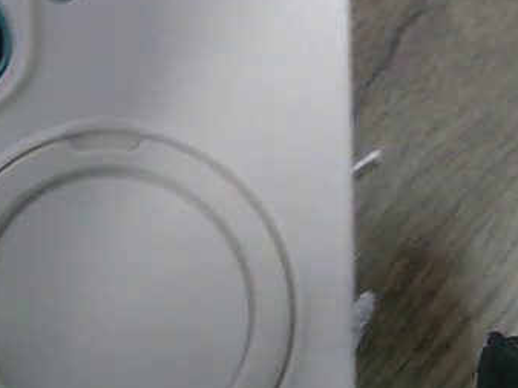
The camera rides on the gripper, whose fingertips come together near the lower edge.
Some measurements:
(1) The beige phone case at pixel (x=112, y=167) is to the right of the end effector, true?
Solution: Nope
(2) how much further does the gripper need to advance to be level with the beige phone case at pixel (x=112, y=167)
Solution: 12 mm ahead.
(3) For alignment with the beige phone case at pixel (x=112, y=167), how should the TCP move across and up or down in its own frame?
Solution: Move the gripper 13 mm left and 31 mm up.
